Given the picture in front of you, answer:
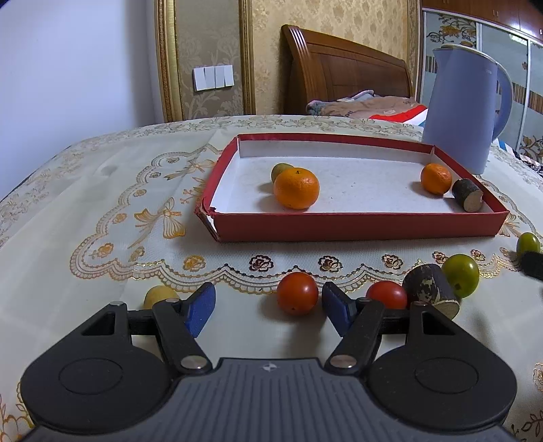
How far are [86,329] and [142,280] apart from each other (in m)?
0.116

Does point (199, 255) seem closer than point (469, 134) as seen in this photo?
Yes

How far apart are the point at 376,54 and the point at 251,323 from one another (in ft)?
7.103

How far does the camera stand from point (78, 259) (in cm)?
19.6

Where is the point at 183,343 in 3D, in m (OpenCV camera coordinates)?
(-0.026, 0.035, 0.068)

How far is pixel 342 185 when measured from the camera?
0.296m

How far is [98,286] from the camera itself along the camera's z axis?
173 mm

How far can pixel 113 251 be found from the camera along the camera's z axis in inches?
8.15

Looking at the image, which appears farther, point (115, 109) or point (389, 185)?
point (115, 109)

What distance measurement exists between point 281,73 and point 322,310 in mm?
1266

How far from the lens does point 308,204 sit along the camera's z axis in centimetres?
24.2

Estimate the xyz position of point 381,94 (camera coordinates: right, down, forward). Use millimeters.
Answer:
(896, -1047, 1680)

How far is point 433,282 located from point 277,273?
113mm

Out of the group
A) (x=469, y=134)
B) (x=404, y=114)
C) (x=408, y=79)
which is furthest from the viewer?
(x=408, y=79)

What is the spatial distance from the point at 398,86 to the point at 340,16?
101.3 cm

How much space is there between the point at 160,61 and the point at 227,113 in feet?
1.223

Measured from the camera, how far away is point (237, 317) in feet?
0.518

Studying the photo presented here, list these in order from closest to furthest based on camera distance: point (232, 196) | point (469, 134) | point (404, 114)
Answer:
point (232, 196)
point (469, 134)
point (404, 114)

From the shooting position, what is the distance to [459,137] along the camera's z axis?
34.4cm

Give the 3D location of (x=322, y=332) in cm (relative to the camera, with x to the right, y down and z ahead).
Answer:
(3.3, 6.7, 14.7)

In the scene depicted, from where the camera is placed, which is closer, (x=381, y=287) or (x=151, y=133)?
(x=381, y=287)

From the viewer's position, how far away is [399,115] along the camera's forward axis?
4.041 feet

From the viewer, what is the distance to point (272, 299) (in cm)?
17.0
